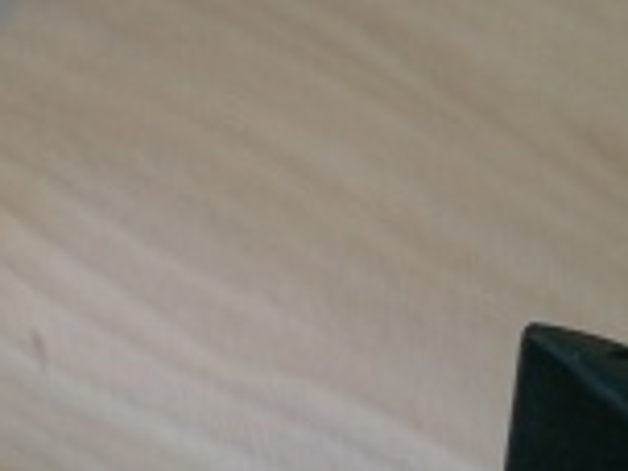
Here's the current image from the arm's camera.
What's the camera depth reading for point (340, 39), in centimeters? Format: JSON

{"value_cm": 26.4}

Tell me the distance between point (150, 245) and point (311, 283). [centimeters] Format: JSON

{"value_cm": 3.9}

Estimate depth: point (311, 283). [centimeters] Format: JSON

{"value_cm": 21.2}

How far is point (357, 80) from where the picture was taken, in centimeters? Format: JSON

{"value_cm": 25.6}

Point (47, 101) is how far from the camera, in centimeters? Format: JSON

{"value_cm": 22.7}

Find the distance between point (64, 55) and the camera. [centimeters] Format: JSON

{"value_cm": 23.7}

